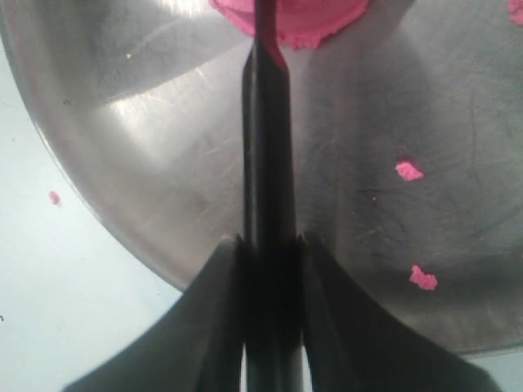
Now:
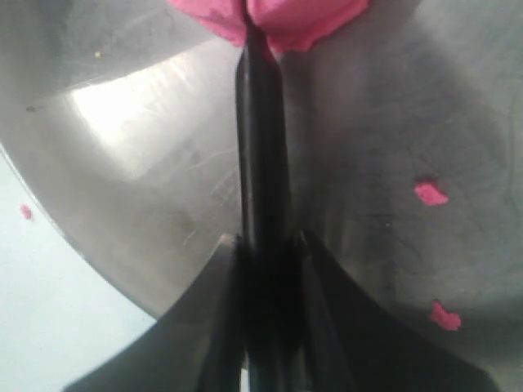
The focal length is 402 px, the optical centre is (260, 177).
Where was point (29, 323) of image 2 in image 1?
[49, 303]
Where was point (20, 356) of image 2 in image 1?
[38, 336]
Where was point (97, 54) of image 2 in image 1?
[128, 56]
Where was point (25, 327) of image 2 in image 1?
[45, 306]
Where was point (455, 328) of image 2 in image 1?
[432, 288]
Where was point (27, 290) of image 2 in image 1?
[50, 271]
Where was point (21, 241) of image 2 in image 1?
[47, 224]
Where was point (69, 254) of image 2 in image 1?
[92, 235]
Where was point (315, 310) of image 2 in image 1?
on the gripper
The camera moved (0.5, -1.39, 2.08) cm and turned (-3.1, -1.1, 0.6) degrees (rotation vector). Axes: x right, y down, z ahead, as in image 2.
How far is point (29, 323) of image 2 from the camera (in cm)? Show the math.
Same point in image 1: (49, 303)
Lens distortion: small
Without the rotation = (49, 303) rotated by (3.1, 1.1, -0.6) degrees = (63, 280)
Shift in y = 280 - 323 = -43 px
Pixels from centre = 280 - 177 = 103 px
Depth = (focal length × move down - pixels from centre × move ahead) / shift = (402 × (-1.39) - 103 × 2.08) / (-43) = (-558.78 - 214.24) / (-43) = -773.02 / (-43) = 18.0 cm
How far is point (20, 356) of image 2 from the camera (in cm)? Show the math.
Same point in image 1: (38, 336)
Lens distortion: small
Without the rotation = (38, 336) rotated by (3.1, 1.1, -0.6) degrees = (54, 312)
Shift in y = 312 - 356 = -44 px
Pixels from centre = 312 - 177 = 135 px
Depth = (focal length × move down - pixels from centre × move ahead) / shift = (402 × (-1.39) - 135 × 2.08) / (-44) = (-558.78 - 280.8) / (-44) = -839.58 / (-44) = 19.1 cm
